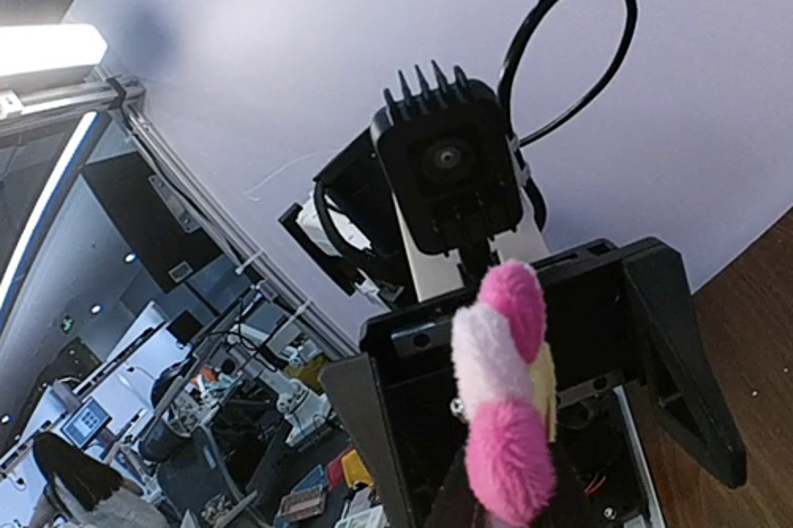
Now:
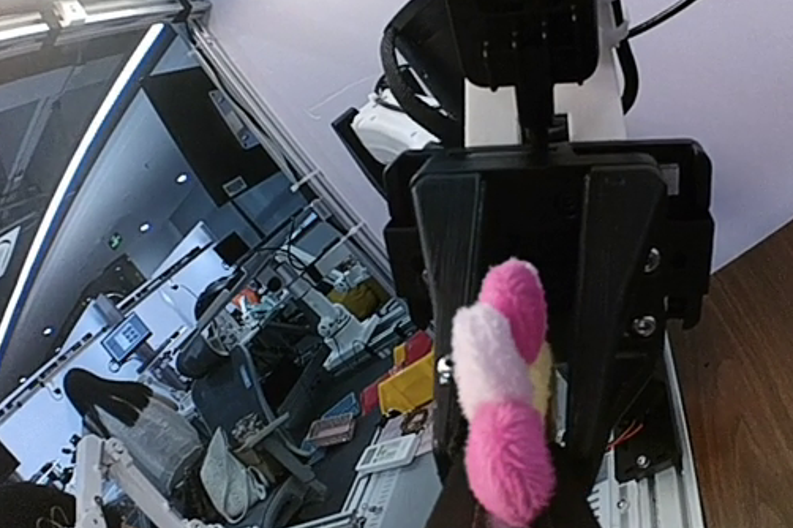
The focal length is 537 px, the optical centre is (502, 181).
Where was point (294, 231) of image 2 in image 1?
[244, 309]
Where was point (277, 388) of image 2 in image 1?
[242, 466]
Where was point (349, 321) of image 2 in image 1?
[308, 396]
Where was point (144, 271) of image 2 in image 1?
[99, 353]
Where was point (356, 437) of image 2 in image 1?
[327, 510]
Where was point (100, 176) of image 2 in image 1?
[47, 259]
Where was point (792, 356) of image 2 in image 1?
[746, 393]
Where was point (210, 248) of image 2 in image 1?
[163, 328]
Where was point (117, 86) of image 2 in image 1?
[59, 166]
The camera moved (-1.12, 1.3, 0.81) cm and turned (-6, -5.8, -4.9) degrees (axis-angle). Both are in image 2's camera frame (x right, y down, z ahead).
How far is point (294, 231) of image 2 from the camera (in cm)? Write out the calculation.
In image 1: (244, 309)
Lens distortion: too large to triangulate
Depth: about 85.3 cm
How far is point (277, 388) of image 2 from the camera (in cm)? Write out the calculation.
In image 1: (242, 466)
Lens distortion: too large to triangulate
Depth: about 351.3 cm
